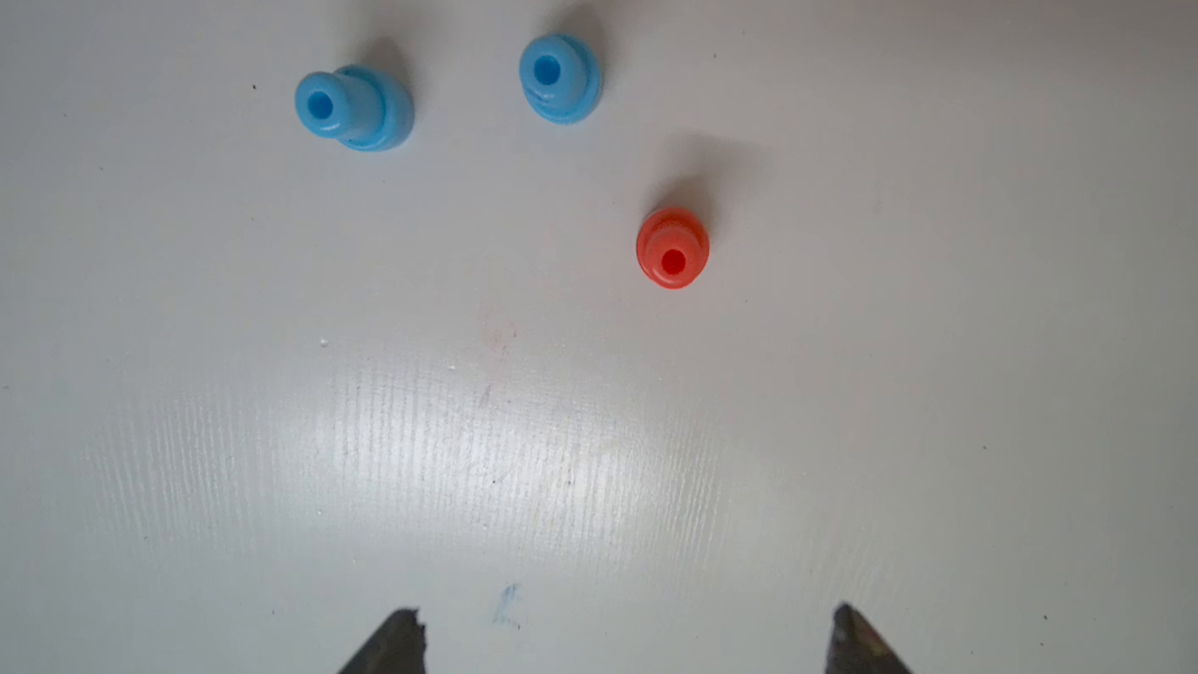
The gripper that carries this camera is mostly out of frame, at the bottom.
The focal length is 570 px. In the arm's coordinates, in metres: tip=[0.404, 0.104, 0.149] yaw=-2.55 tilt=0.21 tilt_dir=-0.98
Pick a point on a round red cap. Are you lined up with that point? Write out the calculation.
Round red cap: at (675, 245)
Where the gripper would land: (627, 366)
Gap right in the image ≈ 0.015 m
Gap up in the image ≈ 0.050 m
Image right, in the arm's axes = (cos(yaw), sin(yaw)) = (cos(-2.55), sin(-2.55)) = (-0.830, -0.558)
Image up, in the arm's axes = (-sin(yaw), cos(yaw)) = (0.558, -0.830)
Move = gap right * image right + gap up * image up = 0.015 * (-0.830, -0.558) + 0.050 * (0.558, -0.830) = (0.015, -0.050) m
Goal = tip + move = (0.404, 0.104) + (0.015, -0.050) = (0.419, 0.054) m
Length of the move = sqrt(0.015^2 + (-0.050)^2) = 0.052 m
Lined up (within 0.02 m)? 0.052 >= 0.02, so no
